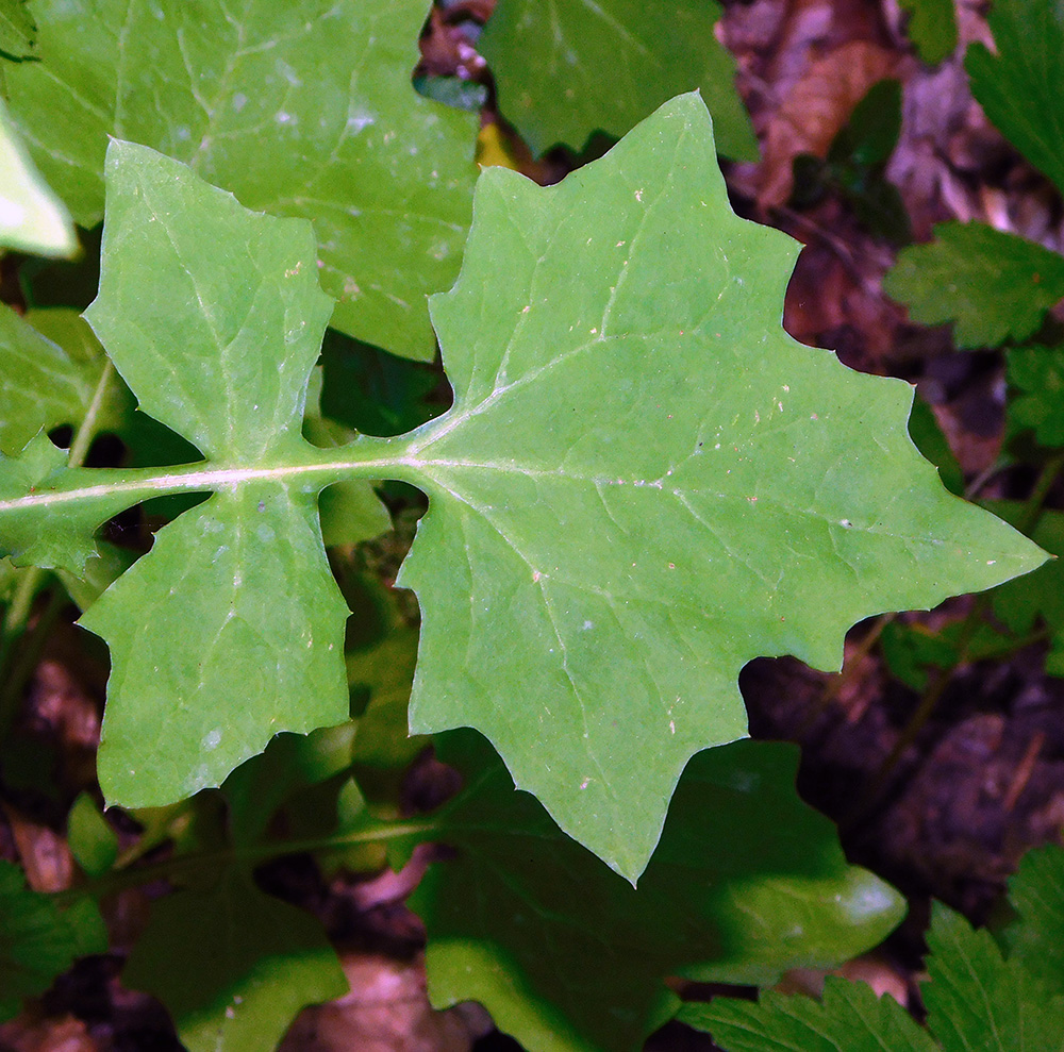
depth to the green stem at (242,856) ... 15.8 centimeters
the point at (547,321) observed depth ... 12.5 centimeters
nearer the camera, the point at (33,385) or the point at (649,624) ... the point at (649,624)
the point at (885,423) distance from lens ... 12.1 centimeters
